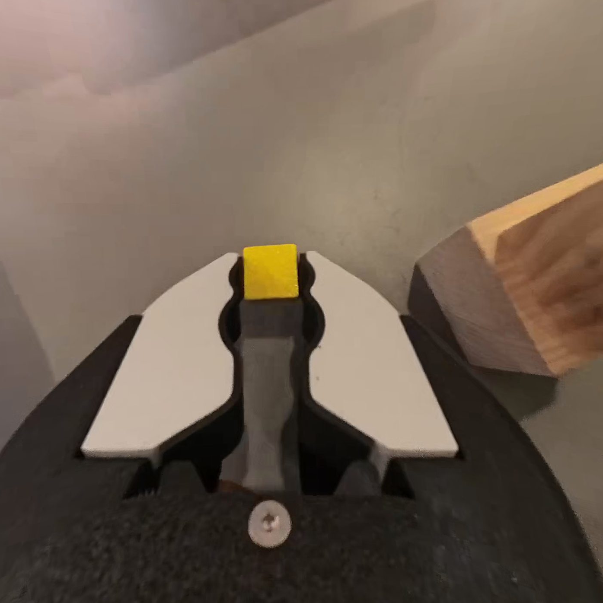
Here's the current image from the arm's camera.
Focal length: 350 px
Is pixel <249, 105> less than 290 mm away from where the picture was taken?
Yes.

How much is the distance from pixel <297, 199> to pixel <53, 291> in mm?
127 mm.

From this vantage point, how far off is pixel <53, 291> in mm?
160 mm.

How far back from the lens is pixel <479, 65> in mm?
170 mm.

